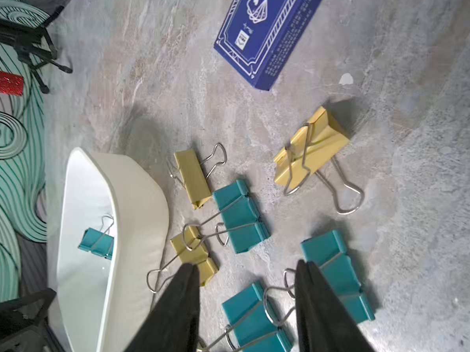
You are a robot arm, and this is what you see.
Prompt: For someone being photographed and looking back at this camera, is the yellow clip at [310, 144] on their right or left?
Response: left

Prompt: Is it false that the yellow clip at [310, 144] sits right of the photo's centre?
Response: no

